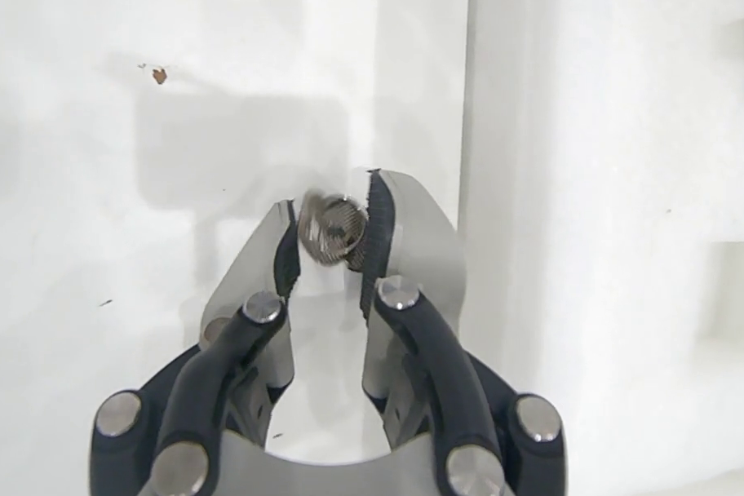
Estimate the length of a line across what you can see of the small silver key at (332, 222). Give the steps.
True span ≈ 2.5 cm
Endpoints: (326, 266), (336, 195)
Apparent span = √((336 - 326)² + (266 - 195)²) = 72 px
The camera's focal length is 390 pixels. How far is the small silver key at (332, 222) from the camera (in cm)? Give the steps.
Distance from the camera = focal length · true span / apparent span = 390 · 2.5 / 72 = 13.5 cm
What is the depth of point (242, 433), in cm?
7.2
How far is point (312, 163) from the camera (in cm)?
13.4
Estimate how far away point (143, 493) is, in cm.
5.6
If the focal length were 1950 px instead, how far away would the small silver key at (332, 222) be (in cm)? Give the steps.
Distance from the camera = focal length · true span / apparent span = 1950 · 2.5 / 72 = 67.7 cm
